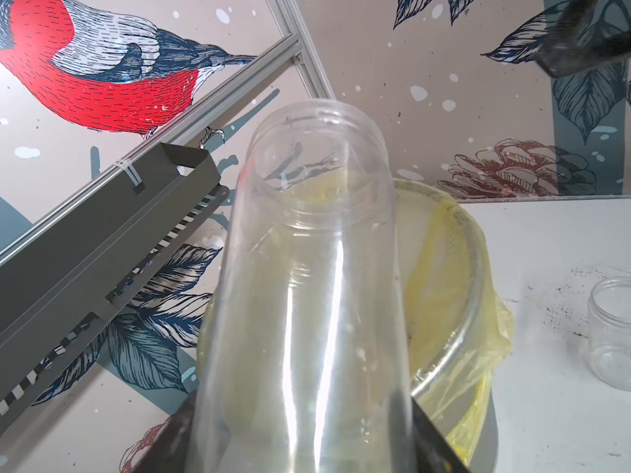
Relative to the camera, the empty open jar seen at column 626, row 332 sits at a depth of 313 mm.
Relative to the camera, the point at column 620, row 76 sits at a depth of 458 mm.
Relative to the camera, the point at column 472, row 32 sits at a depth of 497 mm.
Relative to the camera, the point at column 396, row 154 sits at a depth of 754 mm.
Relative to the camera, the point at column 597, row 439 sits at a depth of 347 mm.
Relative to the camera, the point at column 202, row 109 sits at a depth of 481 mm.
